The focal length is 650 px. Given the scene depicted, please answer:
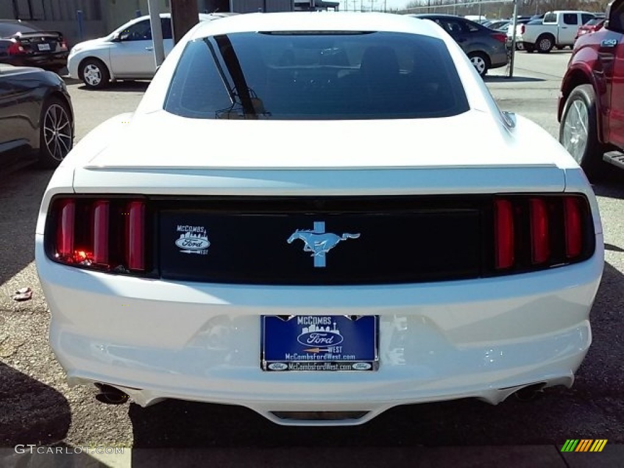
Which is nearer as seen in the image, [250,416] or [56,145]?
[250,416]

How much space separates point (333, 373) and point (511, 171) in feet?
2.79

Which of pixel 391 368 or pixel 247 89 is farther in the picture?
pixel 247 89

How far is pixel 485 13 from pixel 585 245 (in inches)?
2576

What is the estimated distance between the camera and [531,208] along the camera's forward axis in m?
2.11

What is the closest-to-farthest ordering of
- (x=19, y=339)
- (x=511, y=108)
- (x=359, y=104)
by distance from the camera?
(x=359, y=104) < (x=19, y=339) < (x=511, y=108)

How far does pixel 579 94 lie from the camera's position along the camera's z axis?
19.8ft

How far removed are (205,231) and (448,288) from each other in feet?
2.58

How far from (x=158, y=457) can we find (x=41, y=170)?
5.24 meters

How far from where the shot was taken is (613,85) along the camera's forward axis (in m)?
5.42

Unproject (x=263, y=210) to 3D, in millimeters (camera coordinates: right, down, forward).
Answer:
(-152, -73, 2025)

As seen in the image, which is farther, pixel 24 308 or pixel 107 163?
pixel 24 308

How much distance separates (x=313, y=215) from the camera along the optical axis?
2.02 m

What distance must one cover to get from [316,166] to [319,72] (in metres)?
1.10

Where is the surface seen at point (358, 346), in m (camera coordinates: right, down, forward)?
(0.15, 0.35, 2.02)

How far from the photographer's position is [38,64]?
14797mm

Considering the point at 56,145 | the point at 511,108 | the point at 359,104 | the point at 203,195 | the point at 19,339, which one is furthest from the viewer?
the point at 511,108

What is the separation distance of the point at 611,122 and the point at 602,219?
0.90 m

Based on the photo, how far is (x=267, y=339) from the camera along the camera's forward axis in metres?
2.02

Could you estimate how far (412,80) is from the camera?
9.47ft

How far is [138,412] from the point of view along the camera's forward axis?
2762mm

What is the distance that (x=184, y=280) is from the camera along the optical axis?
6.71 ft

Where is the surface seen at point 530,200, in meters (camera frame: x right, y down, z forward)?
(0.71, -0.11, 2.11)
